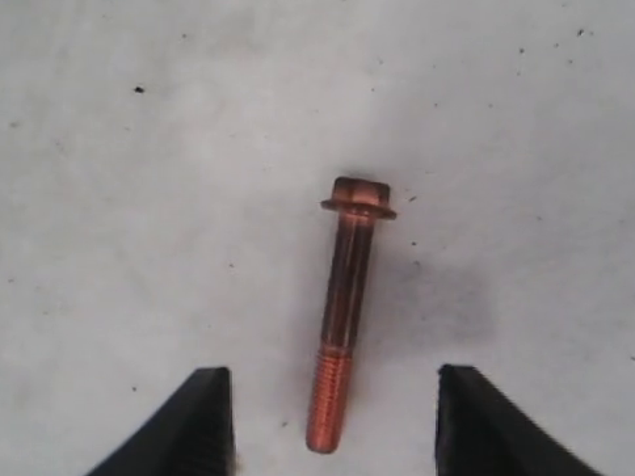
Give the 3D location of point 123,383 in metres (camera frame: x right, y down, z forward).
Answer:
(-0.054, 0.041, 0.182)

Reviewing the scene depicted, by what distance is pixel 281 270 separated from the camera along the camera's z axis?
18.1 centimetres

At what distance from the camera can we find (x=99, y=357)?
182mm

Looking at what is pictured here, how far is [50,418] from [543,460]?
14.5cm

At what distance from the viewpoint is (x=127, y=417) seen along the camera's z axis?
182mm

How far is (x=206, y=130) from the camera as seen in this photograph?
18.2 cm

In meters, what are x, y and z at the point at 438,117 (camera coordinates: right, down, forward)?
(0.034, -0.034, 0.181)

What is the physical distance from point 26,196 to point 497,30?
139 millimetres

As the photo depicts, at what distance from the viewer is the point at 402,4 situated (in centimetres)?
18.1

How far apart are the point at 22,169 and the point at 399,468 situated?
0.439 feet

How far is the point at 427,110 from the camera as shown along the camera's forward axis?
18.1cm

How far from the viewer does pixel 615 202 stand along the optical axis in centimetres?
17.9

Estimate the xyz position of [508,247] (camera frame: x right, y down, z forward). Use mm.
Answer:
(53, 3, 180)

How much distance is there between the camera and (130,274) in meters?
0.182

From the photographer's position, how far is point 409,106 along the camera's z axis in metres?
0.181

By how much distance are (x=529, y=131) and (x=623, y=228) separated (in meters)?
0.037

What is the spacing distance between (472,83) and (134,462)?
0.138m

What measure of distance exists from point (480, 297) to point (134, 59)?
11.7cm
